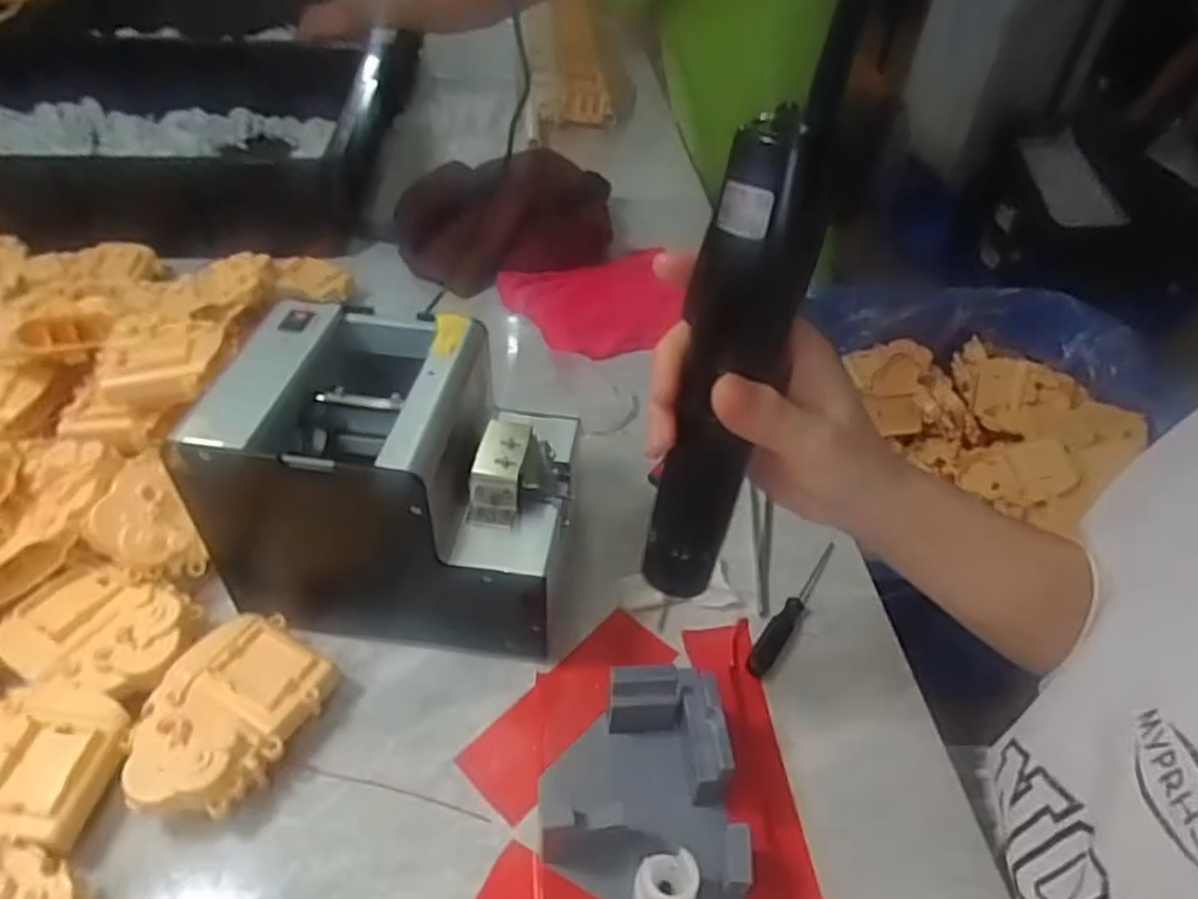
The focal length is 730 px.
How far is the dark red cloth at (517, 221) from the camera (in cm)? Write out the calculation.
Edge pixels: (396, 243), (610, 187)
Actual span across the line of sight ~ 22.3 cm
Span in the image = sqrt((610 - 396)**2 + (243 - 187)**2) = 221 px
Distance = focal length * actual span / span in the image = 730 * 22.3 / 221 = 73.7 cm
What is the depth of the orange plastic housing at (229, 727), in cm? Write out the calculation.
Edge pixels: (282, 624), (138, 809)
Actual span across the line of sight ~ 12.0 cm
Span in the image = sqrt((282 - 138)**2 + (809 - 624)**2) = 234 px
Distance = focal length * actual span / span in the image = 730 * 12.0 / 234 = 37.4 cm
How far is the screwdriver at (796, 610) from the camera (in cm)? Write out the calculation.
Edge pixels: (833, 544), (752, 674)
Actual span across the line of sight ~ 9.5 cm
Span in the image = sqrt((833 - 752)**2 + (674 - 544)**2) = 153 px
Distance = focal length * actual span / span in the image = 730 * 9.5 / 153 = 45.3 cm
